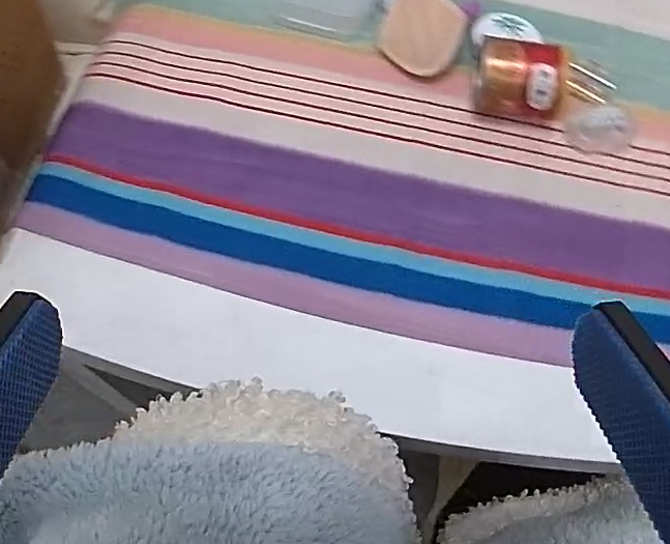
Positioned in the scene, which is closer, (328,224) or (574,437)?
(574,437)

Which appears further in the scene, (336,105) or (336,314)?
(336,105)

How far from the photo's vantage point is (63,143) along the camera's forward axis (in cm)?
43.5

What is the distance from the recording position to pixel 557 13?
49.7 centimetres

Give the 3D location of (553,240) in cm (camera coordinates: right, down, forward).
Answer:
(14.5, -1.6, 41.1)

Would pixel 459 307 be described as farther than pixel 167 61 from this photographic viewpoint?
No

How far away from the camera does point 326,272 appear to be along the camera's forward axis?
40.2cm

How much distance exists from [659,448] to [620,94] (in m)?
0.449

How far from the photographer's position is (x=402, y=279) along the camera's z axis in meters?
0.401

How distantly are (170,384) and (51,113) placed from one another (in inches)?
10.47

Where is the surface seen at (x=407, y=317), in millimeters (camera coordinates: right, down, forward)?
(44, 28, 391)

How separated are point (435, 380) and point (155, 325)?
0.562 feet

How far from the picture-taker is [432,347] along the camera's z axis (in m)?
0.384

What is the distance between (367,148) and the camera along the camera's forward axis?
43.8cm

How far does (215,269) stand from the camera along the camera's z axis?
0.401 m

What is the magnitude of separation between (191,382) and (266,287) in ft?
0.249

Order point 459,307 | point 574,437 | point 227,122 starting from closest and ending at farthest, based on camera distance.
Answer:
point 574,437 < point 459,307 < point 227,122

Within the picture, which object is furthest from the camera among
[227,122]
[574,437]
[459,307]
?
[227,122]

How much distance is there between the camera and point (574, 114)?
1.487ft

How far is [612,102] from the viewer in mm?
458

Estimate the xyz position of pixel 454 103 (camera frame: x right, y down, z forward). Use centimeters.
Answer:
(8.9, -12.2, 45.6)

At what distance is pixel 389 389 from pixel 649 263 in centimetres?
19.7

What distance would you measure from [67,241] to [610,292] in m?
0.360
